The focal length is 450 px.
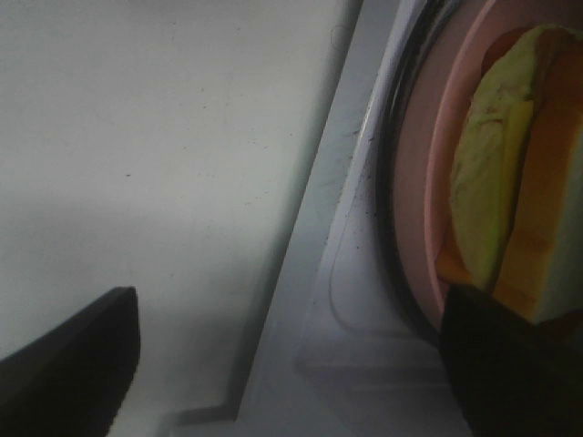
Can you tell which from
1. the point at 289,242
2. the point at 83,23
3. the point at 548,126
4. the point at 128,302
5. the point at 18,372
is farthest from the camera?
the point at 289,242

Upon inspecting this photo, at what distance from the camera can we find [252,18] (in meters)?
0.224

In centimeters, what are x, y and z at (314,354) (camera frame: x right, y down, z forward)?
(1.2, 7.6, 22.6)

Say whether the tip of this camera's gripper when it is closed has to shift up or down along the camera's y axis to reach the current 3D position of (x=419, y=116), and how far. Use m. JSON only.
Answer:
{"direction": "up", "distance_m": 0.066}

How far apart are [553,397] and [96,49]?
7.63 inches

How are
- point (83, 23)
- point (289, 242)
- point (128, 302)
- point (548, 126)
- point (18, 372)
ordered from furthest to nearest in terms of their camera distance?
point (289, 242) > point (548, 126) > point (83, 23) > point (128, 302) > point (18, 372)

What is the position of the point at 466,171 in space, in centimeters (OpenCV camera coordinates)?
(8.4, -1.4, 21.9)

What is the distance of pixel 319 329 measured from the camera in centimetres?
22.5

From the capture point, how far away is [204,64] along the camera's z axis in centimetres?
21.5

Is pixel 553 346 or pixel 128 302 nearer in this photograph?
pixel 553 346

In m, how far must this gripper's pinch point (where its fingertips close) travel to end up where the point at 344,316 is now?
0.118

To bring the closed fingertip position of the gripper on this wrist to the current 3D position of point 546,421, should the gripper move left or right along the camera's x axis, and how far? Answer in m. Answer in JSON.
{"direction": "right", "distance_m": 0.043}

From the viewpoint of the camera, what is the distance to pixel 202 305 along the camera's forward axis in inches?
9.34

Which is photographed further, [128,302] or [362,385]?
[362,385]

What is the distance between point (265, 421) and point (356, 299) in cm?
7.9

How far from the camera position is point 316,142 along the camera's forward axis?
0.842 feet

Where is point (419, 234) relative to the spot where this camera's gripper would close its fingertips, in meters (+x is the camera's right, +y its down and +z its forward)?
(0.053, -0.017, 0.071)

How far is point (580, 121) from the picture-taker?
20.4 centimetres

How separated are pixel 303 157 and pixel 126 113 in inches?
3.81

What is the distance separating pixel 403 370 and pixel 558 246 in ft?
0.348

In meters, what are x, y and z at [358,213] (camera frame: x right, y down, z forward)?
(0.033, 0.006, 0.224)

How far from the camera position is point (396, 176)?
7.90 inches

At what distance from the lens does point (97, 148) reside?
19.7cm

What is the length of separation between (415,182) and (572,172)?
79 millimetres

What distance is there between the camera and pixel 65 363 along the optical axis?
82 millimetres

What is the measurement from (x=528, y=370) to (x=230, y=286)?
0.584ft

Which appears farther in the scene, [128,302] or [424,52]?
[424,52]
